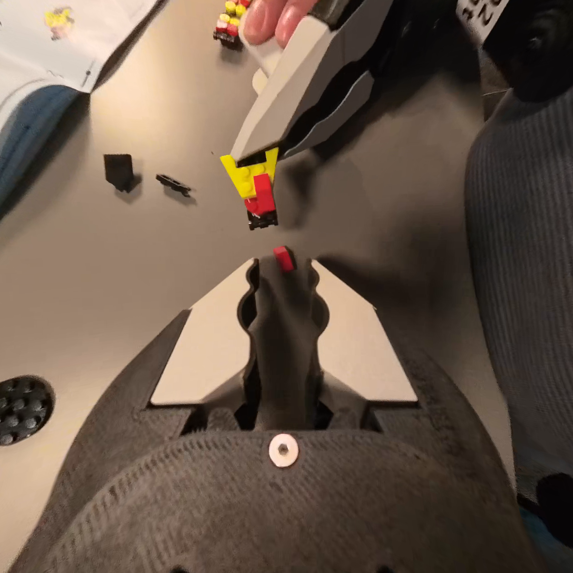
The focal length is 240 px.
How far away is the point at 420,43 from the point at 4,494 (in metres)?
0.342

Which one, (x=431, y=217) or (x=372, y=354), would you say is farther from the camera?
(x=431, y=217)

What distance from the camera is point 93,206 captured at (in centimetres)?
15.2

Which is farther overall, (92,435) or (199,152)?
(199,152)

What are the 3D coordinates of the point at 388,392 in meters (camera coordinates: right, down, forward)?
(0.028, 0.029, 0.066)

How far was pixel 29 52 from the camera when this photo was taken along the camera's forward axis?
164 millimetres

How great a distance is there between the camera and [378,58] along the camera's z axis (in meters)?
0.138

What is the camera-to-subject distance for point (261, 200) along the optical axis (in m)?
0.123

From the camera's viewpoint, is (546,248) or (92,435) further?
(546,248)

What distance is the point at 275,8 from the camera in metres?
0.111

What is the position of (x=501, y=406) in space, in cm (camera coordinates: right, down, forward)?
(14.7, 8.2, 16.4)

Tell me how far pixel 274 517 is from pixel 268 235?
0.477ft

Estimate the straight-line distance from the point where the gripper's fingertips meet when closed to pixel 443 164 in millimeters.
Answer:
162

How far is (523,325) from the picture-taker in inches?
5.68

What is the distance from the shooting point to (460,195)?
0.195 metres

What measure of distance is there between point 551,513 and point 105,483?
1.525 feet

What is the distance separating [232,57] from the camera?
0.624ft

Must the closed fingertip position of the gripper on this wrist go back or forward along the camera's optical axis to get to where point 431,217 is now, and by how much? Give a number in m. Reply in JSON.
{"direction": "forward", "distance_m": 0.035}

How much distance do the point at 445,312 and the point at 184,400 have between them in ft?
0.586

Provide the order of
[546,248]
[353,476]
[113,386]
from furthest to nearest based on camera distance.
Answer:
[546,248] > [113,386] > [353,476]

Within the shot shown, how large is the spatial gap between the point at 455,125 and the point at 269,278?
0.213 meters

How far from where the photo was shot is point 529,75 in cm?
12.4

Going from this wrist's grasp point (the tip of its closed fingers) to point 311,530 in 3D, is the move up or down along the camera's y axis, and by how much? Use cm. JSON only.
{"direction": "down", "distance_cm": 5.6}

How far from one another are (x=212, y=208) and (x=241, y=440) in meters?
0.147

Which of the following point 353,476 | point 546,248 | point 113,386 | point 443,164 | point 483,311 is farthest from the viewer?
point 443,164

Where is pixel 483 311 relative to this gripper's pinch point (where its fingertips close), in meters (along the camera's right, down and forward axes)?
(0.139, 0.033, 0.018)

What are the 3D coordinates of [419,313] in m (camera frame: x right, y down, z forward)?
(0.093, 0.019, 0.169)
